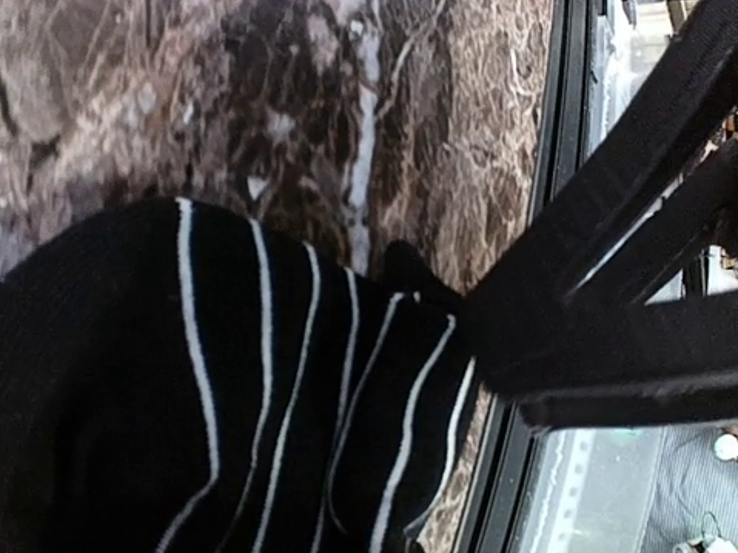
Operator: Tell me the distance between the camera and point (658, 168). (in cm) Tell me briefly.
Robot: Point (658, 168) lies at roughly 6.2cm from the camera.
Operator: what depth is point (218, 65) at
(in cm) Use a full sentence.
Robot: Seen from the camera, point (218, 65) lies at a depth of 7.3cm.
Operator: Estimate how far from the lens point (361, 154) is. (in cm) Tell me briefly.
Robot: The camera's distance to point (361, 154) comes out to 10.0cm.
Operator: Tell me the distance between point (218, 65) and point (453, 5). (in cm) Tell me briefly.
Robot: Point (218, 65) and point (453, 5) are 8.2cm apart.
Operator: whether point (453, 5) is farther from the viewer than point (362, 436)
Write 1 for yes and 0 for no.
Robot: 1
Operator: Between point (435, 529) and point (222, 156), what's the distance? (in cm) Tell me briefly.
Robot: The distance from point (435, 529) to point (222, 156) is 10.7cm.
